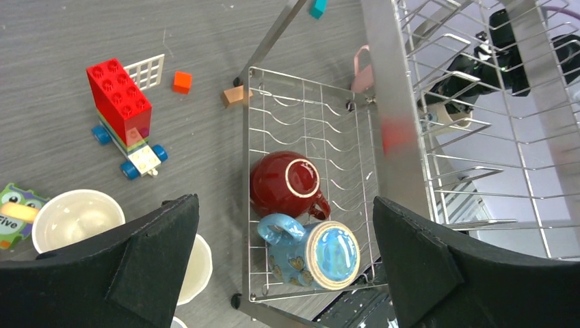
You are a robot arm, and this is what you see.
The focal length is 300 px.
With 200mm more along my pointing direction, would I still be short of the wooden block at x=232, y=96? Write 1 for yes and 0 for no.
1

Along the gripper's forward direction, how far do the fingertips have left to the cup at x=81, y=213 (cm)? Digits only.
7.9

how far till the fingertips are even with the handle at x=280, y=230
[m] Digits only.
0.111

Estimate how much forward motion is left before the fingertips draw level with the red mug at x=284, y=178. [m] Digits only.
0.165

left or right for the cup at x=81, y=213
left

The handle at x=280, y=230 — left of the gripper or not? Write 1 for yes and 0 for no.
1

